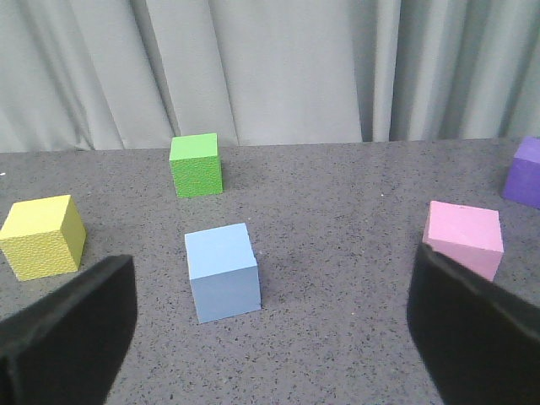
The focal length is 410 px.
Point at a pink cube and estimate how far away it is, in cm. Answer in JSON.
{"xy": [464, 232], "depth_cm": 38.4}
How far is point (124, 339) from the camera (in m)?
0.093
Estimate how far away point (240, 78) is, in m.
0.616
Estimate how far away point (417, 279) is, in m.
0.097
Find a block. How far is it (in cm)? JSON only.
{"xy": [42, 234], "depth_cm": 41.7}
